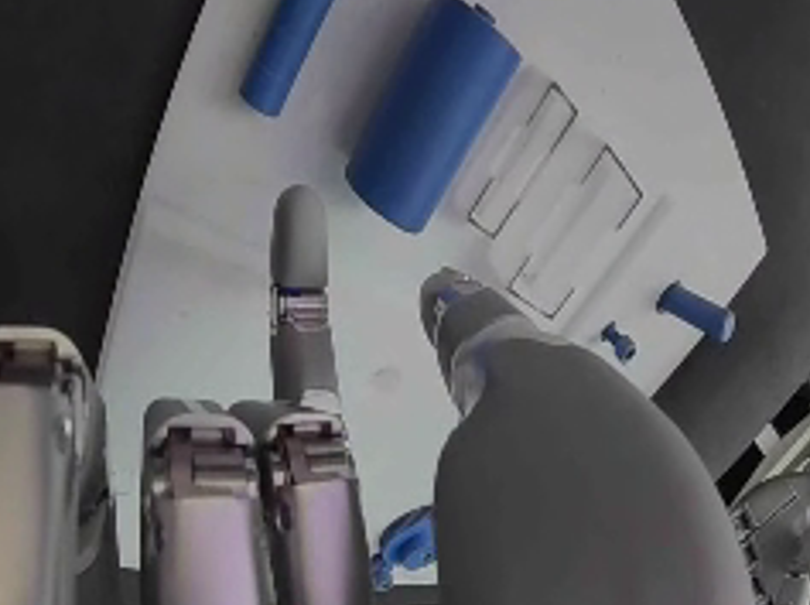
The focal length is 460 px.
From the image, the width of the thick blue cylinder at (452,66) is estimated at 2.9 cm.
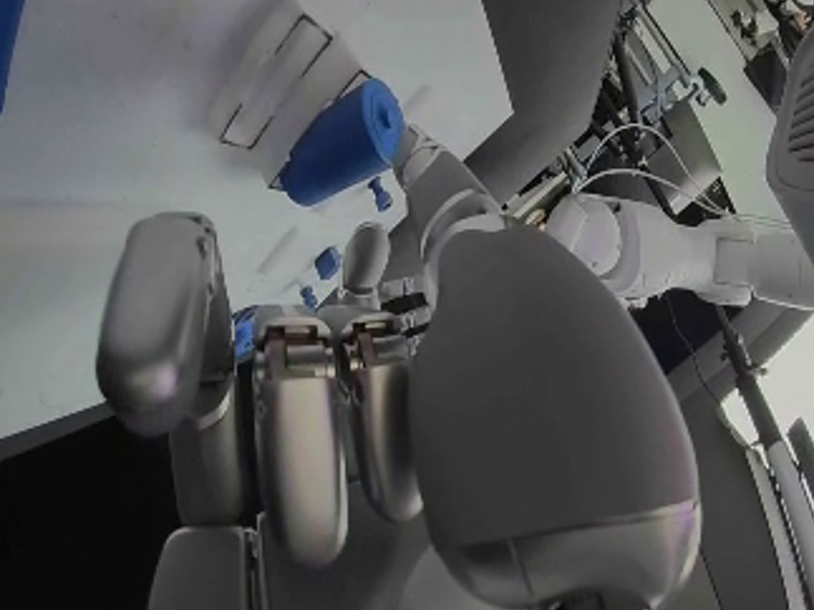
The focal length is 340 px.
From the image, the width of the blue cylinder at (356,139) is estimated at 3.0 cm.
